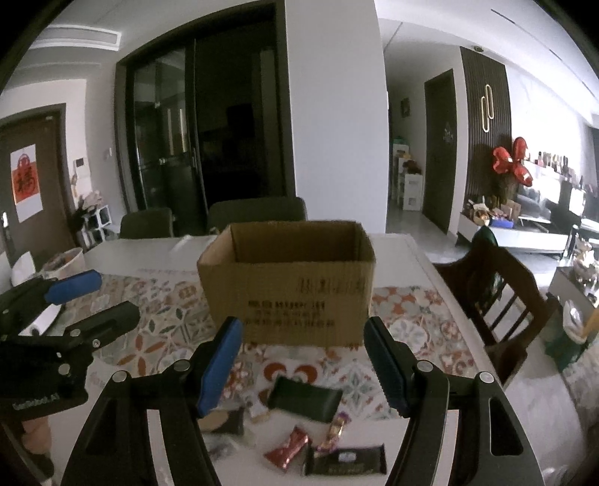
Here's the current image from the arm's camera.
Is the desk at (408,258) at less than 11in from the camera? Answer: No.
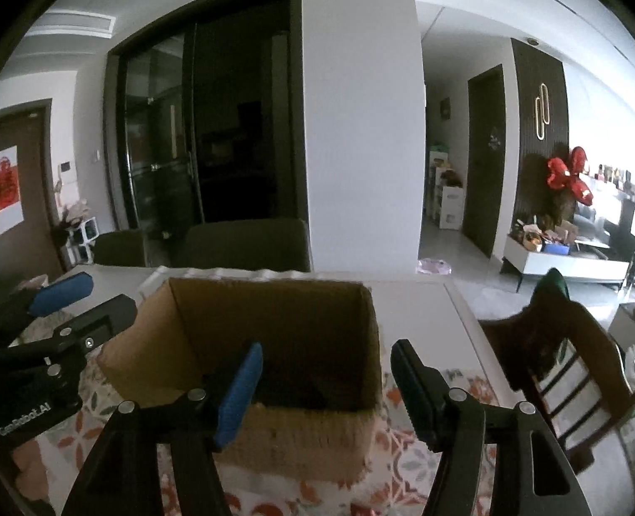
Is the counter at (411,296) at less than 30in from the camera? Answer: Yes.
